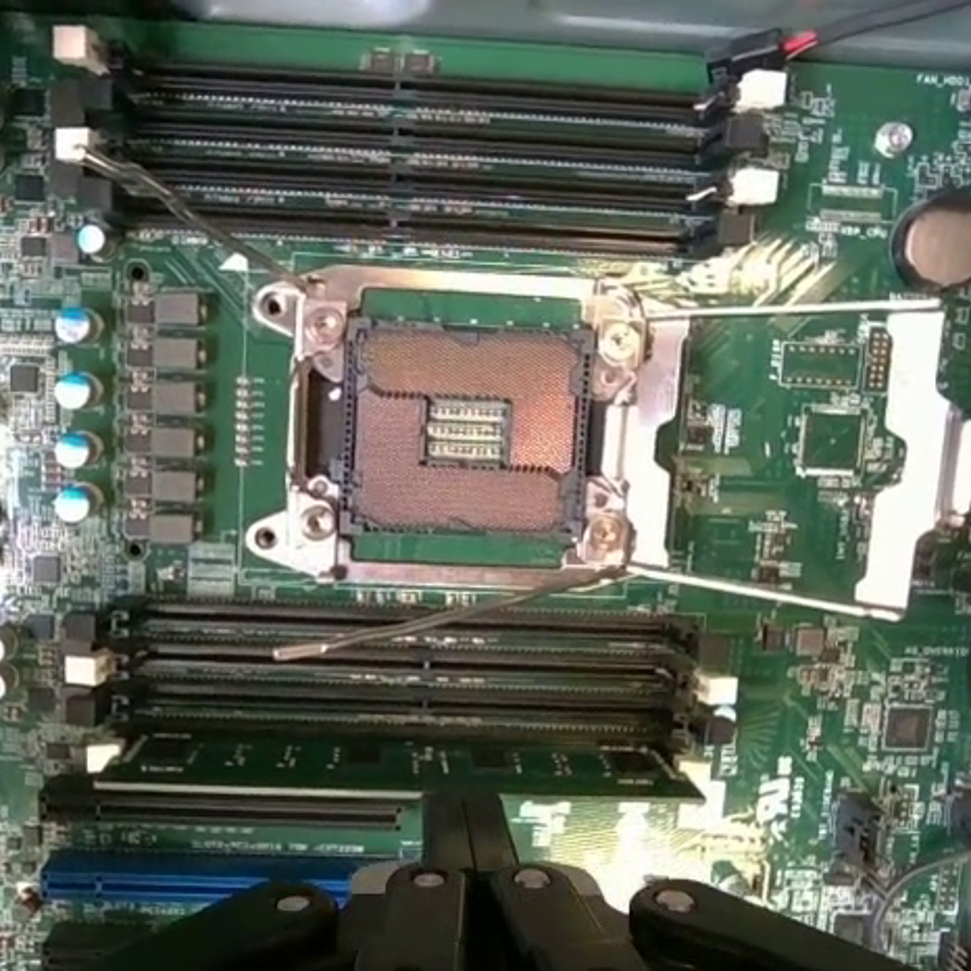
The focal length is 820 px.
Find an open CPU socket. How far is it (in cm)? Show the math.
Position in the image: (455, 428)
Endpoints: (290, 420), (654, 440)
Apparent size = √((654 - 290)² + (440 - 420)²) = 365 px
Physical size ≈ 8.6 cm
Distance = focal length · physical size / apparent size = 820 · 8.6 / 365 = 19.3 cm
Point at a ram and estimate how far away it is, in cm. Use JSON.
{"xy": [403, 765], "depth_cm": 19.1}
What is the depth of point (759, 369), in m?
0.20
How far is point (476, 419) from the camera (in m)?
0.20
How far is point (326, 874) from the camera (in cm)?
21.0
